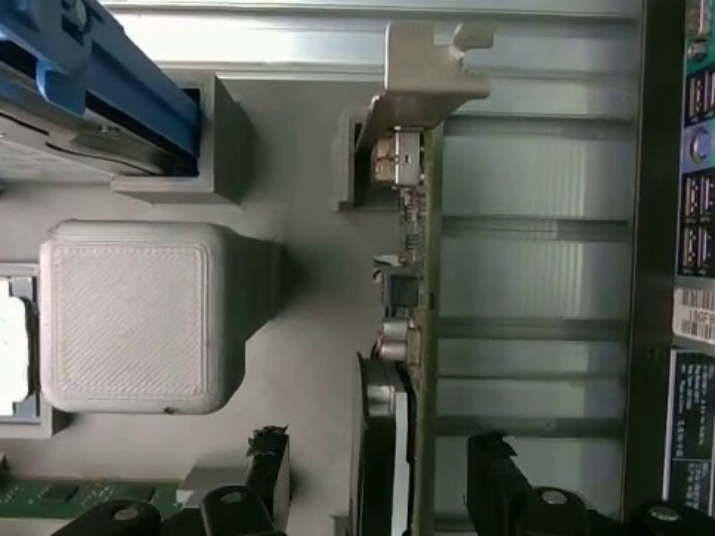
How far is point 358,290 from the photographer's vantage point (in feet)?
0.734

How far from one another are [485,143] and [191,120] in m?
0.112

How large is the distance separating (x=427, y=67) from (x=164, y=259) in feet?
0.183

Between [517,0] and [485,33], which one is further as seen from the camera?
[517,0]

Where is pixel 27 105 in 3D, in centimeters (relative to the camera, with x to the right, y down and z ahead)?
(-5.8, -2.8, 10.0)

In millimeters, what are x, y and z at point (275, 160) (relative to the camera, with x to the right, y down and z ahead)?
(-31, -41, 221)

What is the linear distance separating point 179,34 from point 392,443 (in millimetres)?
173

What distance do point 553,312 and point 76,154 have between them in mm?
175

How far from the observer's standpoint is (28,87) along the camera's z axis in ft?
0.306

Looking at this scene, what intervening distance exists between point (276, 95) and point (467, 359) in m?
0.126

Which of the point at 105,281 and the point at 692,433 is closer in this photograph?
the point at 105,281

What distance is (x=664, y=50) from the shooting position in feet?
0.685

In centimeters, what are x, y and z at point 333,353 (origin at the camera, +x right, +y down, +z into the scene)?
(-1.0, 3.3, 22.4)

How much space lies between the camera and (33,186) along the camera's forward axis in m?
0.216

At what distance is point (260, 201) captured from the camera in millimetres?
221

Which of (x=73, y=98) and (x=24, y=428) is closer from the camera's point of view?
(x=73, y=98)

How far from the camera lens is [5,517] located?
193 millimetres

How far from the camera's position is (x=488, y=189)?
0.227 meters

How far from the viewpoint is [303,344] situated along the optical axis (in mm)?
224

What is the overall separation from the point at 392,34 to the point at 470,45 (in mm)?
14

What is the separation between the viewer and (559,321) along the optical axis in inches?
8.98
